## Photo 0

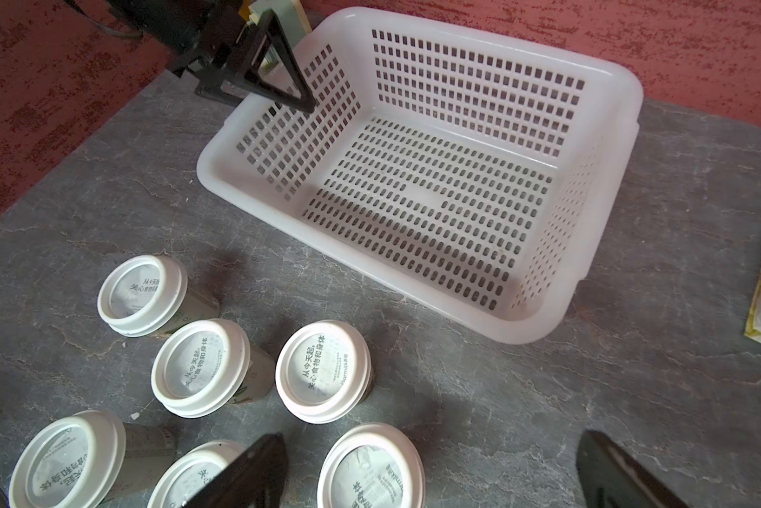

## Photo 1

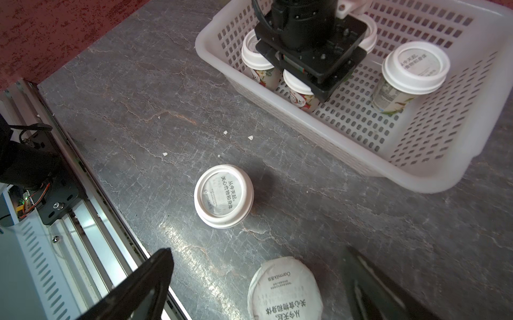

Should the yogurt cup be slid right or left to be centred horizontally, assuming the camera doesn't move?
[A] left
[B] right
A

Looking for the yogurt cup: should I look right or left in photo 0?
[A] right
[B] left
B

